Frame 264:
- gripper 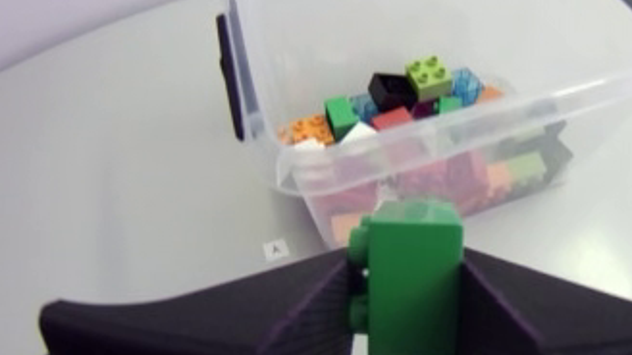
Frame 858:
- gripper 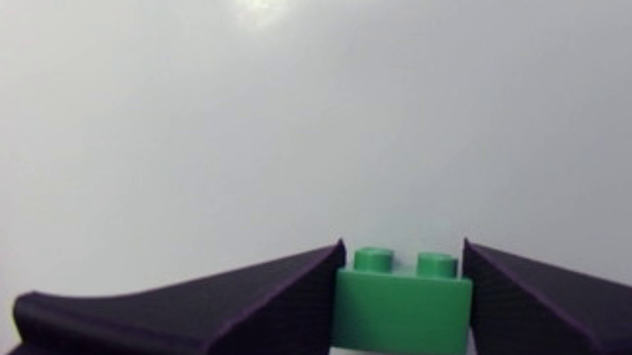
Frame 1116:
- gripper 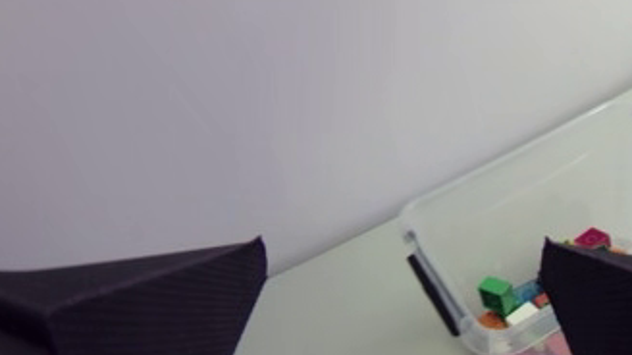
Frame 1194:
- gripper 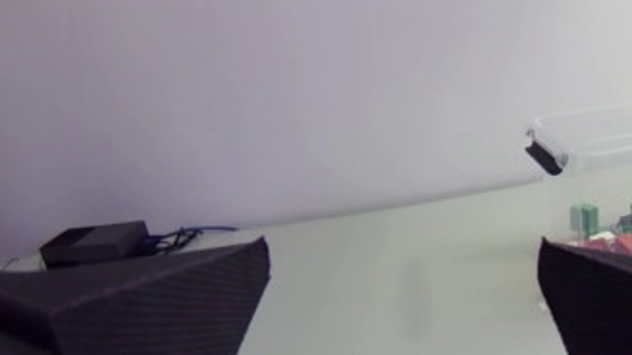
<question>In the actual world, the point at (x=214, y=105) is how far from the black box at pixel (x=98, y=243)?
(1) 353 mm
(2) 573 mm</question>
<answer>(1)</answer>
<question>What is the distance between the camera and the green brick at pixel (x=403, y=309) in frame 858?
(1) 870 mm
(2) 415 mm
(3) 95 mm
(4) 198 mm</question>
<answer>(3)</answer>
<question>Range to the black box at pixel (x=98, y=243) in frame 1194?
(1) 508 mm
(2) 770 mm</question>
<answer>(2)</answer>
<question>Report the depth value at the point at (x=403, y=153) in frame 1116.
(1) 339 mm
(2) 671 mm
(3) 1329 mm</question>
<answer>(2)</answer>
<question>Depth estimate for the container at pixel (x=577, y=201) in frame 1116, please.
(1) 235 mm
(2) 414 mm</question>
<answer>(2)</answer>
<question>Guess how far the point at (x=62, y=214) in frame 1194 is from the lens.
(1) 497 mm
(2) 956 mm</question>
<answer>(2)</answer>
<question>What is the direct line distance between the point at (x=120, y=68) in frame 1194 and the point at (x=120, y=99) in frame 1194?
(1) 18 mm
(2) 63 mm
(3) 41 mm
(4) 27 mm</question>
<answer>(2)</answer>
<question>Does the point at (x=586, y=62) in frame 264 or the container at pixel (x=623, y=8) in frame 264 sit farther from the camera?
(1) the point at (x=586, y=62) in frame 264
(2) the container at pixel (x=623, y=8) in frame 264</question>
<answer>(1)</answer>
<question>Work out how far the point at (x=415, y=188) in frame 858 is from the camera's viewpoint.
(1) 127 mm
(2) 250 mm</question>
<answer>(1)</answer>
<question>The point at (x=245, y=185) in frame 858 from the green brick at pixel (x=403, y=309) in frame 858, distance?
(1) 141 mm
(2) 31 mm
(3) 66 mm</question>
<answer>(3)</answer>
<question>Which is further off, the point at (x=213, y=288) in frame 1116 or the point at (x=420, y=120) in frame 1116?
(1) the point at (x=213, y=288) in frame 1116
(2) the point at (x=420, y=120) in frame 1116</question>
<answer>(2)</answer>
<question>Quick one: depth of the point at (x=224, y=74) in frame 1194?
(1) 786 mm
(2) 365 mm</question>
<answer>(1)</answer>
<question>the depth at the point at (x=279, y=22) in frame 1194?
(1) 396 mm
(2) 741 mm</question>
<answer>(2)</answer>
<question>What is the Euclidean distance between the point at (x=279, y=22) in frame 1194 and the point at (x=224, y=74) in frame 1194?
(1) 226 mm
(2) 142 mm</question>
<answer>(2)</answer>
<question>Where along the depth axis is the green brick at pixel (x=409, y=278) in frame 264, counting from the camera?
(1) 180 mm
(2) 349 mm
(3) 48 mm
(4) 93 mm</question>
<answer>(4)</answer>
